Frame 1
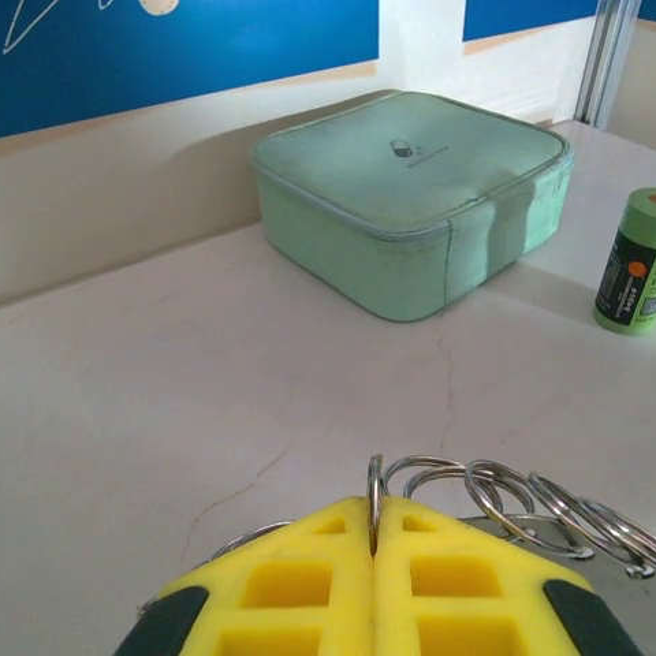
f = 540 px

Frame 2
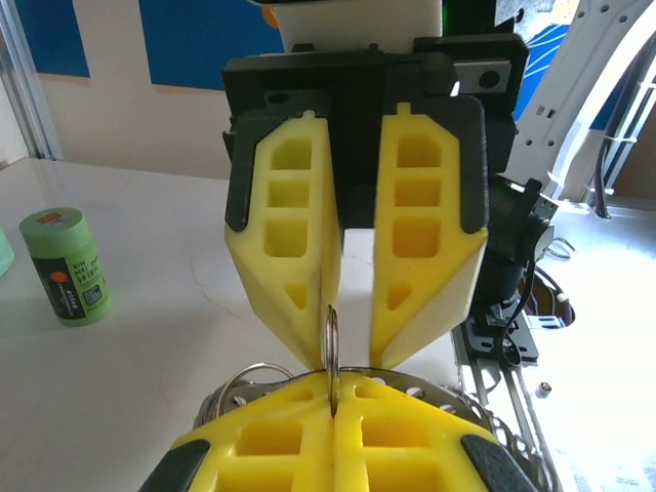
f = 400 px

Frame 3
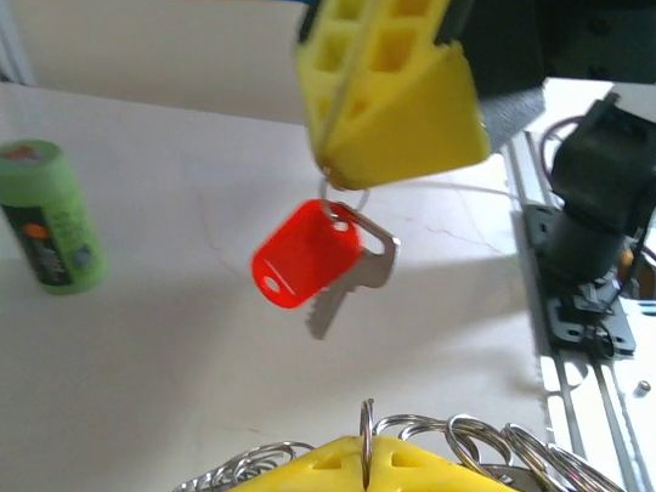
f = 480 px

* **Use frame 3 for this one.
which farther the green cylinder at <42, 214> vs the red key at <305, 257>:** The green cylinder.
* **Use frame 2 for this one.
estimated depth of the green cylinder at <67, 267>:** 14.0 inches.
